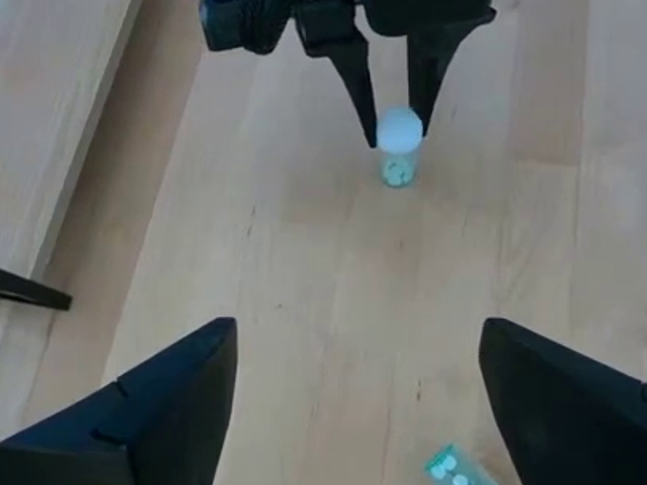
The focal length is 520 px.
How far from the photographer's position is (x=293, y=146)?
0.372 meters

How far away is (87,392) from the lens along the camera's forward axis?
0.331 meters

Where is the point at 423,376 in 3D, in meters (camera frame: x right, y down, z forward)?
(0.059, 0.080, 0.308)

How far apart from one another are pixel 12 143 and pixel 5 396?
6.78 inches

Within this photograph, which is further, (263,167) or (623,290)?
(263,167)

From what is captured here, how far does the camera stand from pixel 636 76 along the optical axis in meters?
0.356

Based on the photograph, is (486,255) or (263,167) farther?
(263,167)

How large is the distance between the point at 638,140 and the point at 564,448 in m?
0.327

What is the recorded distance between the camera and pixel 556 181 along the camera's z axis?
0.338 meters

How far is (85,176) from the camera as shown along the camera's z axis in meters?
0.387

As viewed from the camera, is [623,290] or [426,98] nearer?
[426,98]

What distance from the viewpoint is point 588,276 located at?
0.315m

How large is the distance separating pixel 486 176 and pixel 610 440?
0.968 feet

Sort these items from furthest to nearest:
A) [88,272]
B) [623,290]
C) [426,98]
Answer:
1. [88,272]
2. [623,290]
3. [426,98]

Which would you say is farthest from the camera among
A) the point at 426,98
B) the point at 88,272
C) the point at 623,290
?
the point at 88,272

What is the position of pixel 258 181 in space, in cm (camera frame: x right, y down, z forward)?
(-4.6, -4.3, 36.6)

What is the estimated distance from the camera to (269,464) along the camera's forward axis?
0.302m

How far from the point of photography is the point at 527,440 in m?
0.087

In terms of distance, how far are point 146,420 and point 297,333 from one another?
26.5cm

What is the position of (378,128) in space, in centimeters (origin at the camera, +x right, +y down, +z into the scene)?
(3.1, -6.4, 29.8)

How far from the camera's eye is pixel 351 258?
0.338 m

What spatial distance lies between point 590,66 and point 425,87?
0.155 m

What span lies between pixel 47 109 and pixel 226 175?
13.1cm
